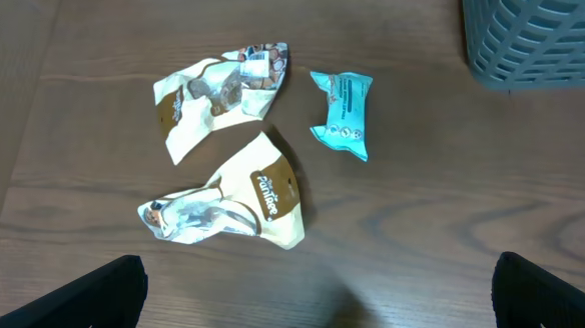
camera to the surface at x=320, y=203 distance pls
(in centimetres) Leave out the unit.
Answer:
43.3
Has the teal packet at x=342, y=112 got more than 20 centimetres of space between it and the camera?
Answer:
yes
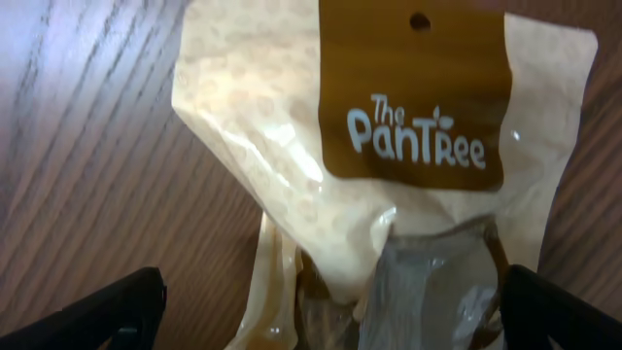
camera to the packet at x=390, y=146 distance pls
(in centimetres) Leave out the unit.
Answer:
9.6
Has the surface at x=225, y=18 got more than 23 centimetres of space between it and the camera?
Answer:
no
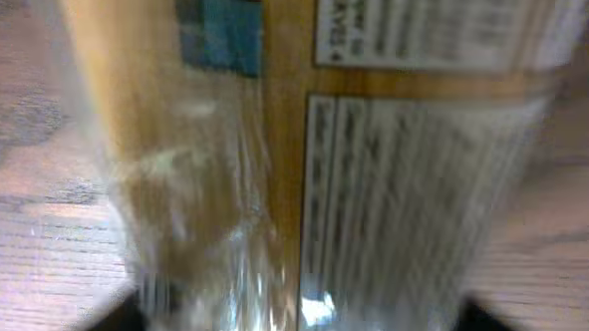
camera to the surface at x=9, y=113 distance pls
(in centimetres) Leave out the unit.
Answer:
8.4
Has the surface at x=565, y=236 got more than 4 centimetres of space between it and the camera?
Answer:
yes
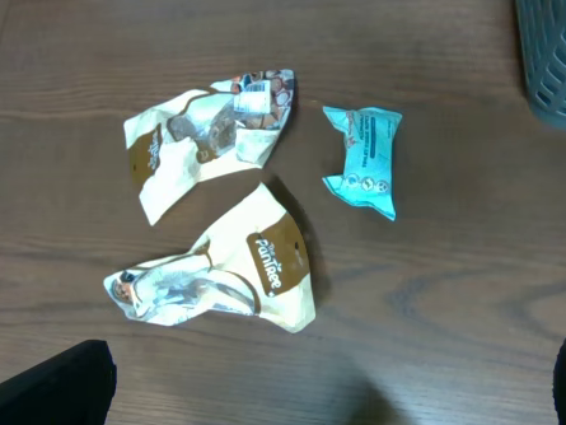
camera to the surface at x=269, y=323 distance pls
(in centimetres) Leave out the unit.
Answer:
43.3
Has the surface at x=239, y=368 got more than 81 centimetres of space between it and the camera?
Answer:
no
